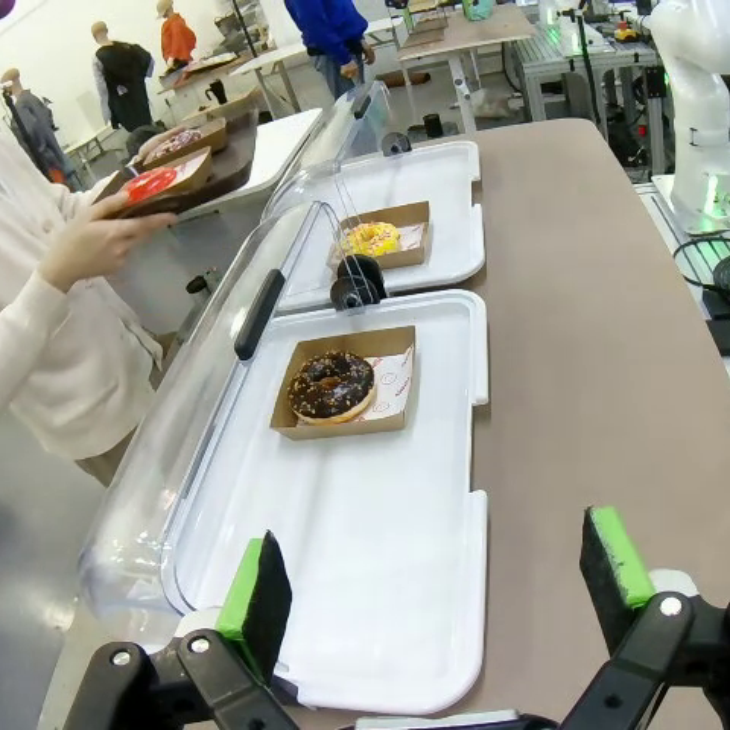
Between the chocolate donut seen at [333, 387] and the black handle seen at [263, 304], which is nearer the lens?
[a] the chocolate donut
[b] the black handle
[b] the black handle

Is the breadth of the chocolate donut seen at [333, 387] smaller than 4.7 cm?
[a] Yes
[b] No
[b] No

